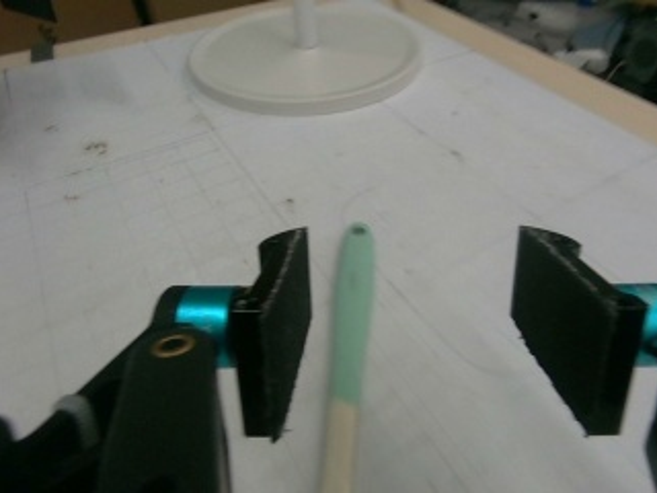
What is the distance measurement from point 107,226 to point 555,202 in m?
0.265

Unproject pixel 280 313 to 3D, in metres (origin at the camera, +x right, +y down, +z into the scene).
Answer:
(-0.009, 0.012, 0.083)

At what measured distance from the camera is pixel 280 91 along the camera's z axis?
354 mm

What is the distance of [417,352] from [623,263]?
0.124 m

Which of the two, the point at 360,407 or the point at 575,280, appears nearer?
the point at 575,280

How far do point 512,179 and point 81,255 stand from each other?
25.7 centimetres

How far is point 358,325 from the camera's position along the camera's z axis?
0.207 meters

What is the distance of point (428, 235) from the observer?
9.71 inches

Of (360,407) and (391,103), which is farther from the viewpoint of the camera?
(391,103)

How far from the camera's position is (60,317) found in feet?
0.737

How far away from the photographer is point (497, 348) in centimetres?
19.4

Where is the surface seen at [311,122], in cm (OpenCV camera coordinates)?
(-1.3, -9.4, 34.1)

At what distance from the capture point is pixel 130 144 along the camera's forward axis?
333 millimetres

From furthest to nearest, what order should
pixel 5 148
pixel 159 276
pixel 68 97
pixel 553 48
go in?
pixel 553 48, pixel 68 97, pixel 5 148, pixel 159 276

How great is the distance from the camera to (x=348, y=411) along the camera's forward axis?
178 millimetres

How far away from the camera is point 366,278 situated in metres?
0.227

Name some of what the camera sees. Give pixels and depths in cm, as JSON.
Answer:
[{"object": "green spoon handle", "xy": [350, 317], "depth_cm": 21.0}]

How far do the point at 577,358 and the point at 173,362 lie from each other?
69 mm
